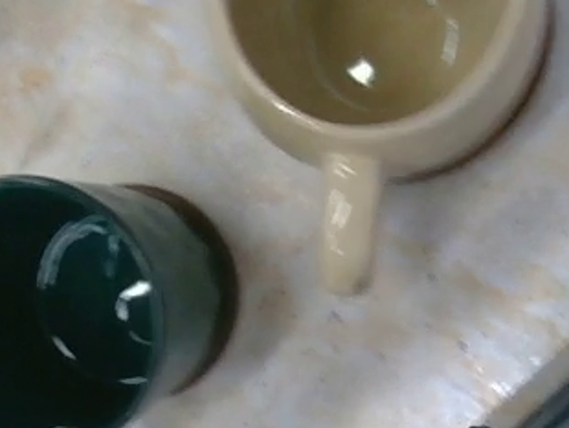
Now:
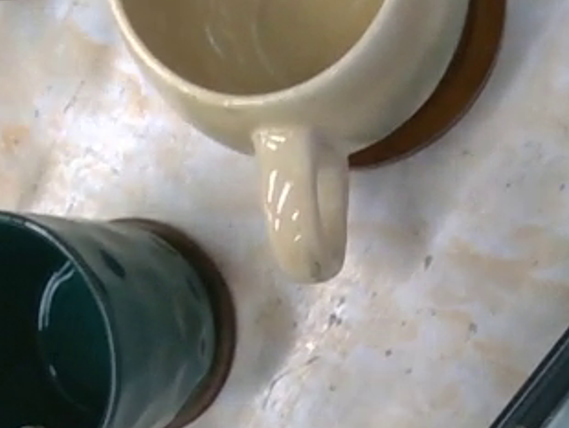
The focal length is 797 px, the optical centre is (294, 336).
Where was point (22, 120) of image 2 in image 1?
[46, 64]
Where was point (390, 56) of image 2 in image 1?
[471, 112]
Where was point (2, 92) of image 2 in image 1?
[27, 30]
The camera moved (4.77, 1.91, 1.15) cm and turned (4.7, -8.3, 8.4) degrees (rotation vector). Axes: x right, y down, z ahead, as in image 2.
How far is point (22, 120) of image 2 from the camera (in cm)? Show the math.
In image 1: (46, 64)
Lens distortion: small
With the camera's turn undone = (46, 64) rotated by (-4.7, 8.3, -8.4) degrees = (142, 172)
Disparity in x = 142 - 22 = 120 px
Pixels from centre = 142 - 294 = -152 px
Depth = (focal length * move right - pixels from centre * move ahead) / disparity = (797 * 4.77 - (-152) * 1.15) / 120 = (3801.69 - (-174.8)) / 120 = 3976.49 / 120 = 33.1 cm
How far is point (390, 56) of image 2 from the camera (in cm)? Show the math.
In image 1: (471, 112)
Lens distortion: small
With the camera's turn undone = (471, 112) rotated by (-4.7, 8.3, -8.4) degrees = (560, 141)
Disparity in x = 560 - 390 = 170 px
Pixels from centre = 560 - 294 = 266 px
Depth = (focal length * move right - pixels from centre * move ahead) / disparity = (797 * 4.77 - 266 * 1.15) / 170 = (3801.69 - 305.9) / 170 = 3495.79 / 170 = 20.6 cm
